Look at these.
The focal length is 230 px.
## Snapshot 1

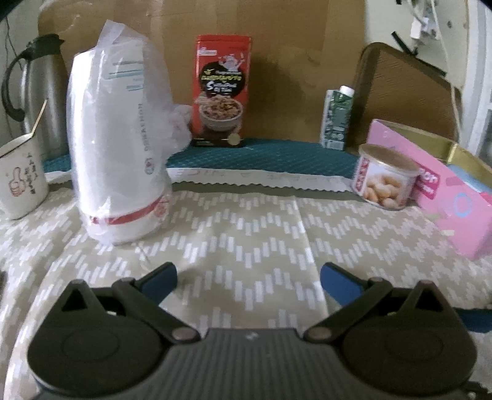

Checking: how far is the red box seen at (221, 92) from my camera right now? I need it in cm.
32.1 cm
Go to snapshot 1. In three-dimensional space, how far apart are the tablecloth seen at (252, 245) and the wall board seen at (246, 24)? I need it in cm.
42.2 cm
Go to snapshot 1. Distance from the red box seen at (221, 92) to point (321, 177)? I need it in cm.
20.0 cm
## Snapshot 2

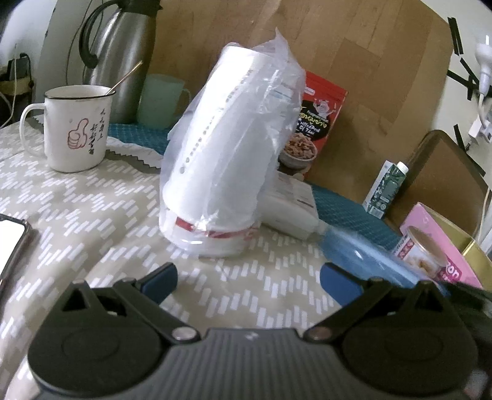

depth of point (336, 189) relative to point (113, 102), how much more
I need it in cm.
17.6 cm
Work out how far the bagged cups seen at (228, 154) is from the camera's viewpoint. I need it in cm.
14.3 cm
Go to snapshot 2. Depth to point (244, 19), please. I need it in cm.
35.0 cm
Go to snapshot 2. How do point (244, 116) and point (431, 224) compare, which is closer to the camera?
point (244, 116)
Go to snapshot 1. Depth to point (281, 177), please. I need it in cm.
28.4 cm
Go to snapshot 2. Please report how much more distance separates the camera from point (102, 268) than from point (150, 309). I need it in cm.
5.9 cm
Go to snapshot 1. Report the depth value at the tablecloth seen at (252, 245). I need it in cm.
18.2 cm
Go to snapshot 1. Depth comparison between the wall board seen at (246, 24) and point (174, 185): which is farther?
the wall board seen at (246, 24)
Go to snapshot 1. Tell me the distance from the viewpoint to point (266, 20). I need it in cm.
33.2 cm
